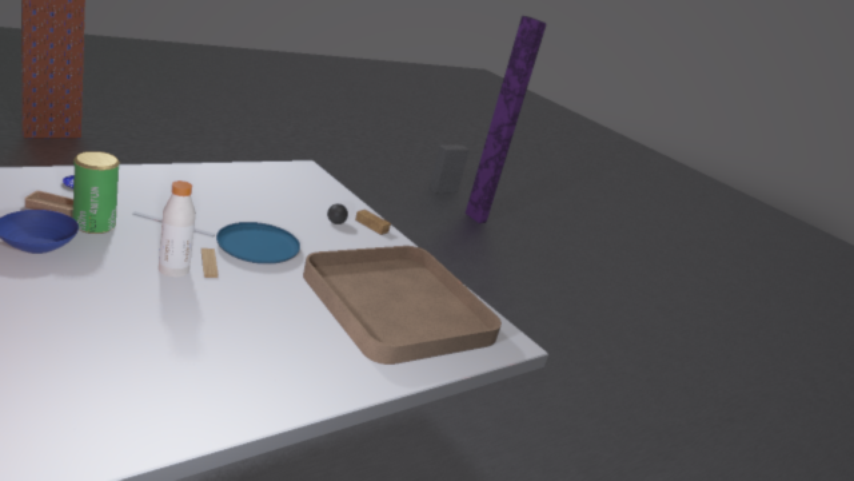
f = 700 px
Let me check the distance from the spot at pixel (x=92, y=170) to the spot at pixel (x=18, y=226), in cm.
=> 14 cm.
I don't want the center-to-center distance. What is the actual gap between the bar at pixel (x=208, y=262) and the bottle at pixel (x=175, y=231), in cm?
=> 2 cm.
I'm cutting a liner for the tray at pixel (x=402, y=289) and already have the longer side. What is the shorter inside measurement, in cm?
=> 24 cm.
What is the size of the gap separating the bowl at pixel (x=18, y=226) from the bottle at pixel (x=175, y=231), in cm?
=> 13 cm.
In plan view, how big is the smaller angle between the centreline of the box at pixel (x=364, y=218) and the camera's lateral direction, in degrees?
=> 38°.
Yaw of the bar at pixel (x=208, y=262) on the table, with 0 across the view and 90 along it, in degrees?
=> 71°.
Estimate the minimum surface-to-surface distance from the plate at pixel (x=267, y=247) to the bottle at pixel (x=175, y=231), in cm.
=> 7 cm.
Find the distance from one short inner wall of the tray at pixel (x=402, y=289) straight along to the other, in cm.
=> 27 cm.
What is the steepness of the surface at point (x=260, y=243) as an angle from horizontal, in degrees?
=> 0°.
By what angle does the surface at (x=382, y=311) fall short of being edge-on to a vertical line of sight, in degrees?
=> 90°.
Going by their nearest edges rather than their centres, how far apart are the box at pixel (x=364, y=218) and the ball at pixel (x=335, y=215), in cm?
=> 3 cm.
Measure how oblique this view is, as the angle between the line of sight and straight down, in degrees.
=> 65°.
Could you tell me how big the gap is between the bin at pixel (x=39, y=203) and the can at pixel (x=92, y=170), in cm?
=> 1 cm.
